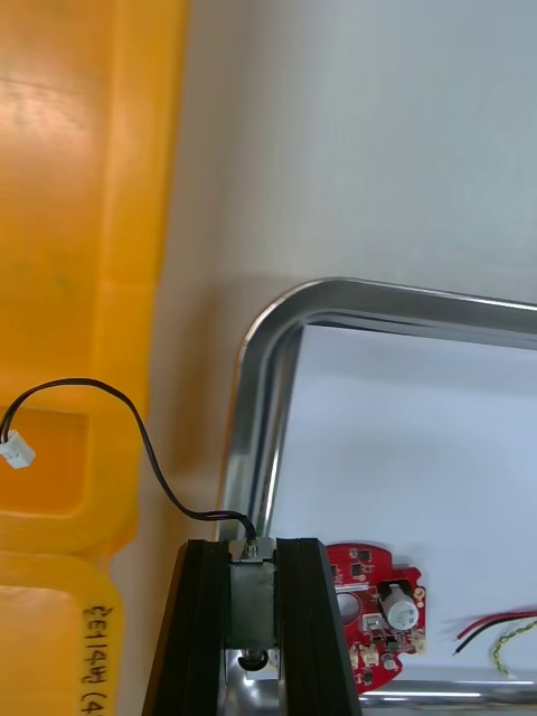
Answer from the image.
Input: The spot at (105, 384) or the spot at (333, 52): which one is farther away from the camera? Use a full sentence.
Output: Out of the spot at (105, 384) and the spot at (333, 52), the one further from the camera is the spot at (333, 52).
Input: How far is the spot at (55, 389) from where the picture was taken? Use a full sentence.
Output: The estimated depth of the spot at (55, 389) from the camera is 0.198 m.
Input: Estimate how far from the lens the spot at (76, 291) is. Tell me briefly.
Output: The spot at (76, 291) sits 0.187 m from the camera.
